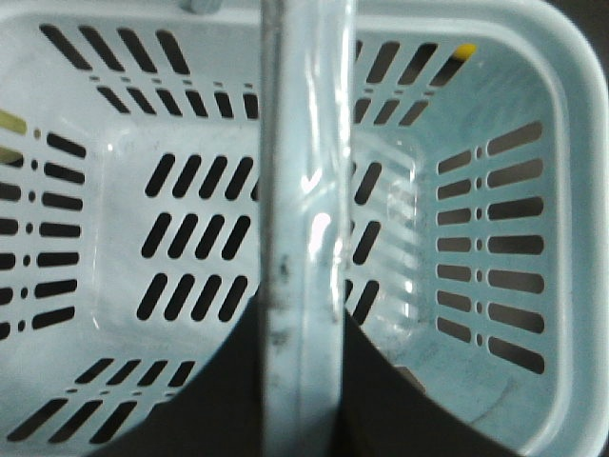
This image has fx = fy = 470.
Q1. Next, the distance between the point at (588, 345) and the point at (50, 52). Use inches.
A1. 10.6 in

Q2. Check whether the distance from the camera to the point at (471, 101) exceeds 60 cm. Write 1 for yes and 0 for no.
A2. 0

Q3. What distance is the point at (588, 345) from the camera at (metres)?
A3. 0.188 m

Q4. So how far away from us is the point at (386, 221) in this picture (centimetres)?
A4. 31.7 cm

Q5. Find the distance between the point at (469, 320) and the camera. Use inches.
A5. 10.4 in

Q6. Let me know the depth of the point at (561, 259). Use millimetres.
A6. 193 mm

